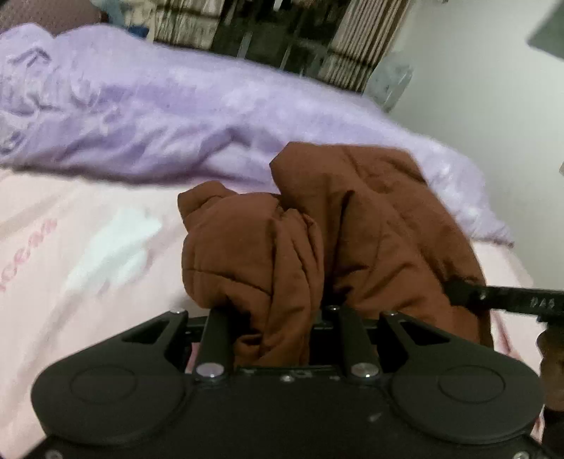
Say how far the spot at pixel 454,100 is from the spot at pixel 208,433. [metres] Leave out the unit.

2.17

Pick the nearer of the spot at pixel 293,12 and the spot at pixel 208,433.

spot at pixel 208,433

Okay, the spot at pixel 253,188 versus the spot at pixel 253,43: which one's closer to the camera?

spot at pixel 253,188

please estimate depth for the spot at pixel 412,118
[metres] Leave out the unit.

1.96

What's the range from the camera to the spot at pixel 224,101 (metres)? Leave out the unit.

0.50

If I'm looking through this camera, how far away is the spot at pixel 454,100 (metres)? Leave out the unit.

1.51

